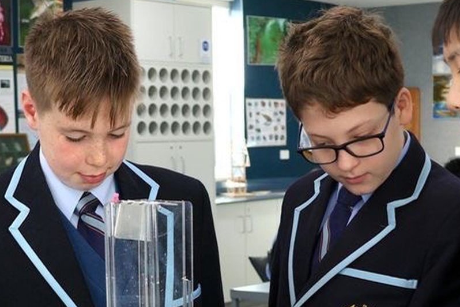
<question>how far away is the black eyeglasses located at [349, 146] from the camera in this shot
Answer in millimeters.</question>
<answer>Close to 1967 millimeters.</answer>
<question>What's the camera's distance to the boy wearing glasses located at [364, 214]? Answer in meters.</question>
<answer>Roughly 2.029 meters.</answer>
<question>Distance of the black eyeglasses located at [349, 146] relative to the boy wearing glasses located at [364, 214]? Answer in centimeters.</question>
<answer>My estimate is 11.0 centimeters.</answer>
